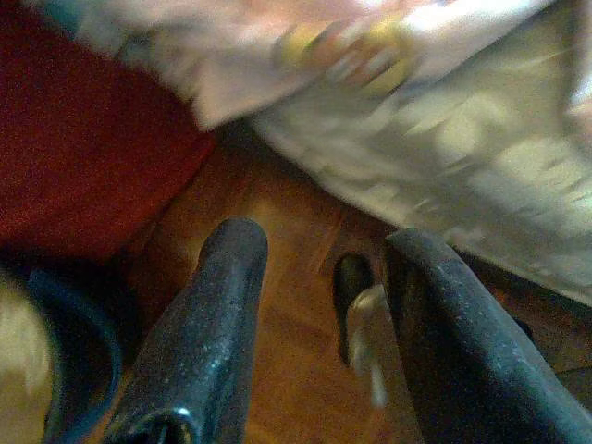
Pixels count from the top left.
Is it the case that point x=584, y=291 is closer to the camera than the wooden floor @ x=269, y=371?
yes
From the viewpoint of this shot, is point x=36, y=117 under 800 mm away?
yes
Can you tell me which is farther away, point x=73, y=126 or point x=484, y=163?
point x=73, y=126
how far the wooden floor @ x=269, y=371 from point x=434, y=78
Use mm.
577
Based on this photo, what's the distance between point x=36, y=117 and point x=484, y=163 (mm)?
393
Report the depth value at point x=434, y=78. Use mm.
225
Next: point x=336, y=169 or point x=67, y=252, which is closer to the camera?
point x=336, y=169
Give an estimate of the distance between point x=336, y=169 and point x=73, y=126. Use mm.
278
